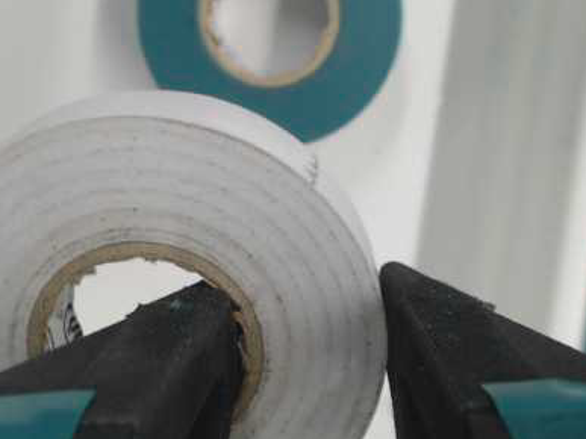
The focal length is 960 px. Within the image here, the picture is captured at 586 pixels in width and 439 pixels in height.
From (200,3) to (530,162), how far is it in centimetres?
9.7

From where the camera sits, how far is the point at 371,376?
0.465 feet

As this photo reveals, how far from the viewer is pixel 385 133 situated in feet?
0.913

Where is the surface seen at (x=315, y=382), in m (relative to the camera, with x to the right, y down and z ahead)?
(0.003, 0.024, 0.142)

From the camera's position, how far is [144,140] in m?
0.129

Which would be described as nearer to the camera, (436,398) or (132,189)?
(436,398)

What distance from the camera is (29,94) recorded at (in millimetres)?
282

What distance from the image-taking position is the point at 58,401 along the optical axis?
9.0 centimetres

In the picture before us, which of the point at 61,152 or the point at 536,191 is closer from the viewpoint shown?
the point at 61,152

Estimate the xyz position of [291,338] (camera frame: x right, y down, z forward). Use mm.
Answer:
(0, 17, 139)

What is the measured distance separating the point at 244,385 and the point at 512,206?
139 mm

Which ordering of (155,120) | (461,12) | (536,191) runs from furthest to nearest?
(461,12), (536,191), (155,120)

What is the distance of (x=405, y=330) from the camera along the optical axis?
0.407 ft

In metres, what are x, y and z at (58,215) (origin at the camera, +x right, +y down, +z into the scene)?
(-0.032, -0.001, 0.132)

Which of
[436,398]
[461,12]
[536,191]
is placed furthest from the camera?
[461,12]

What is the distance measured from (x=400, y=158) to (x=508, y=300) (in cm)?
5.2

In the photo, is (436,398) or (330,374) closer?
(436,398)

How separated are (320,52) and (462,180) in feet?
0.187

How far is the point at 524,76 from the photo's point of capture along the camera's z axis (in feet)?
0.858

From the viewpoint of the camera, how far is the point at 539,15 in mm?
258

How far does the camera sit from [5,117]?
28.3cm
